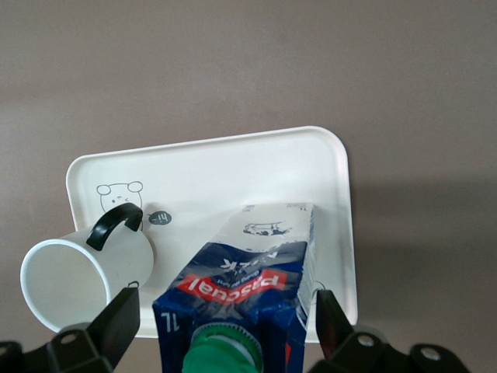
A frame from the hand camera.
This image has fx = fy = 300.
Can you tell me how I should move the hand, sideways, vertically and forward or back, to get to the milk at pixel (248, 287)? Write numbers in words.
one centimetre to the right; one centimetre up; two centimetres back
